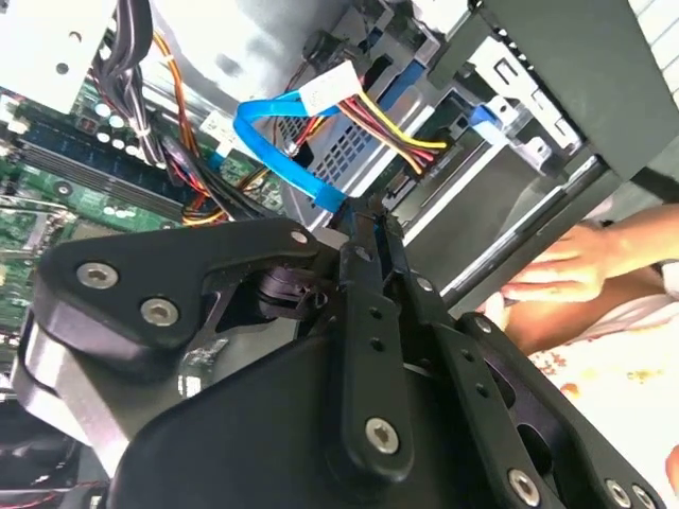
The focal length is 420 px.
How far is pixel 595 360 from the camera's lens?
68.2cm

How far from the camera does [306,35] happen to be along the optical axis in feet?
0.93

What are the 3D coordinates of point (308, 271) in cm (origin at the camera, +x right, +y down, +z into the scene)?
(-0.8, 0.5, 11.4)

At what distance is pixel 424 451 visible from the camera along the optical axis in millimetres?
72

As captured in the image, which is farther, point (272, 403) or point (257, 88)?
point (257, 88)

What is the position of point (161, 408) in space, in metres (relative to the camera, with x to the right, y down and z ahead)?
(-0.028, 0.025, 0.067)

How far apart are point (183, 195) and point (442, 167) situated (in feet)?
0.60

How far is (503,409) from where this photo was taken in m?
0.08

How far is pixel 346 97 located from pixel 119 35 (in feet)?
0.28

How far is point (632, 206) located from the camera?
880 mm

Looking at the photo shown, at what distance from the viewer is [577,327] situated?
74.7 centimetres

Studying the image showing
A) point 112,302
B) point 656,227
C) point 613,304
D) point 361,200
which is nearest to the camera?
point 112,302

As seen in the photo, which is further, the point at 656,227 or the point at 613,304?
the point at 613,304

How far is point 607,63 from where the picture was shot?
15.9 centimetres

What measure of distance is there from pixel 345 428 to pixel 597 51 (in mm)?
167

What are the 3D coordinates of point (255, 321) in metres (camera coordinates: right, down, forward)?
(-0.021, 0.017, 0.106)

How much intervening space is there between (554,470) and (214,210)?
8.99 inches

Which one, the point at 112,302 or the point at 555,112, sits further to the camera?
the point at 555,112

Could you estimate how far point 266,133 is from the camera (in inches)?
11.95

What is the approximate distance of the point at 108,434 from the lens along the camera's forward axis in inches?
2.47

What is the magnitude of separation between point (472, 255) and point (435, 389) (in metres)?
0.16

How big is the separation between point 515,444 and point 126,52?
0.18m

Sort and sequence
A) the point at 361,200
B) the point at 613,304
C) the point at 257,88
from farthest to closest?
1. the point at 613,304
2. the point at 257,88
3. the point at 361,200
